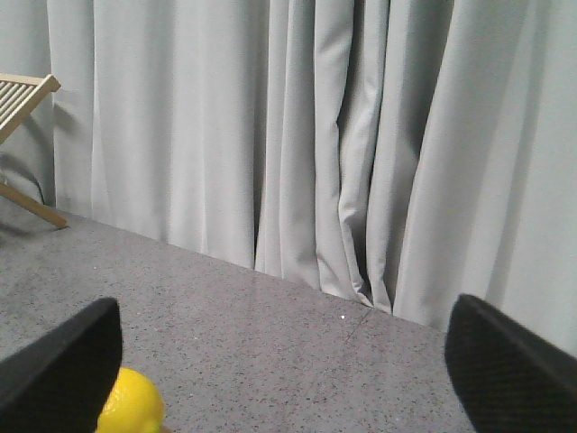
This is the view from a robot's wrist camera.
<question>what's the forward distance to the lemon at pixel x=132, y=409 from the fingertips along the gripper's axis
Use a full sentence.</question>
<answer>The remaining forward travel before the fingers are even with the lemon at pixel x=132, y=409 is 14.7 centimetres.</answer>
<question>how much up/down does the arm need to go, in the tool frame, to face the lemon at pixel x=132, y=409 straight on
Use a full sentence.</question>
<answer>In the tool frame, the up-or-down offset from the tool line to the lemon at pixel x=132, y=409 is 17.3 centimetres down.</answer>
